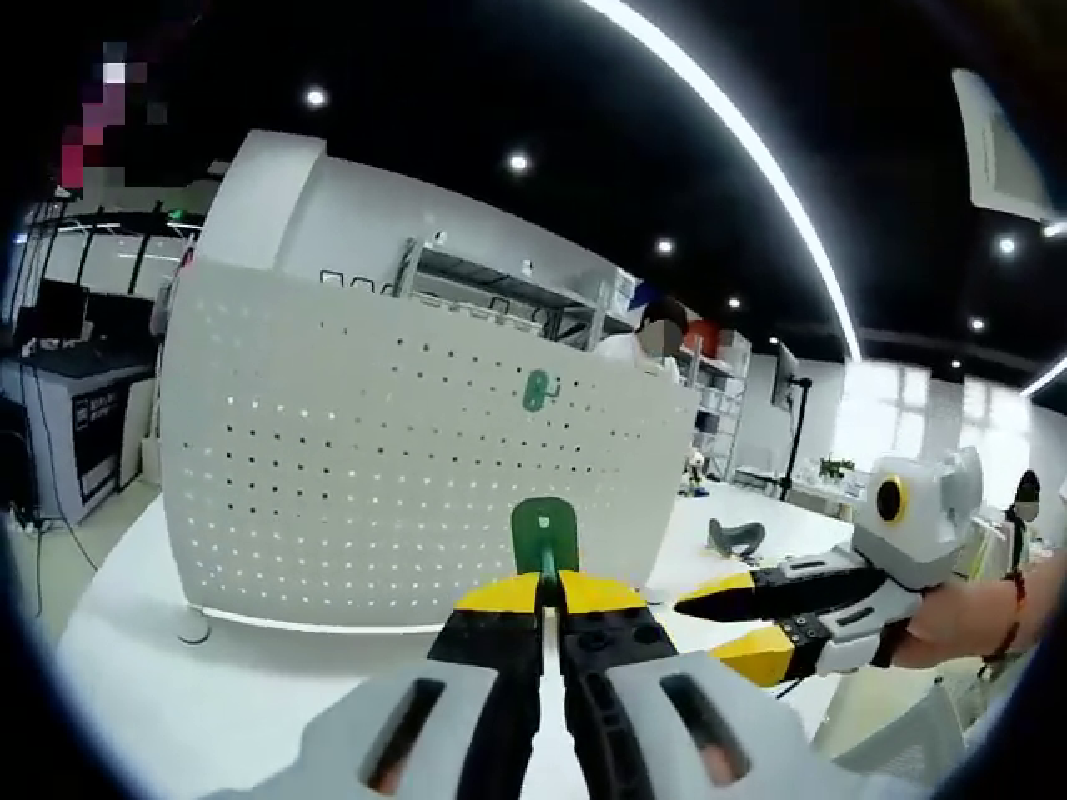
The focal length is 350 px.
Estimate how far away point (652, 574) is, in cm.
64.2
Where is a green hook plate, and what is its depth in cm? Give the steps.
Pixel: (544, 537)
Edges: (514, 543), (576, 540)
Size in pixels = sqrt((576 - 514)**2 + (543 - 540)**2) = 62 px
Physical size ~ 2.3 cm
Distance = focal length * physical size / size in pixels = 350 * 2.3 / 62 = 13.0 cm
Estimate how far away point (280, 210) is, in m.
1.621
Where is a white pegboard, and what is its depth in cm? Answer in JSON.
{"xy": [367, 467], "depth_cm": 30.2}
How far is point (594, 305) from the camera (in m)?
2.730
